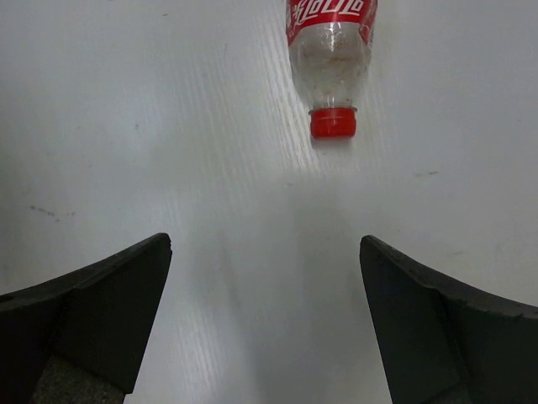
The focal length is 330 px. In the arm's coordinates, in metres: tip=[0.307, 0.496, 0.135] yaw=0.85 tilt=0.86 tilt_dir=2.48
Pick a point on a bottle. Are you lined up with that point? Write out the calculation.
Bottle: pixel (329, 33)
Going straight down, the gripper lands at: (279, 223)
Gap right in the image ≈ 0.034 m
Gap up in the image ≈ 0.116 m
Image right, in the arm's axes = (cos(yaw), sin(yaw)) = (cos(0.85), sin(0.85)) = (0.660, 0.751)
Image up, in the arm's axes = (-sin(yaw), cos(yaw)) = (-0.751, 0.660)
Move = gap right × image right + gap up × image up = 0.034 × (0.660, 0.751) + 0.116 × (-0.751, 0.660) = (-0.065, 0.102) m
Goal = tip + move = (0.307, 0.496) + (-0.065, 0.102) = (0.242, 0.598) m
Distance to move = √((-0.065)² + 0.102²) = 0.121 m
Lined up (within 0.02 m)? 0.121 ≥ 0.02, so no
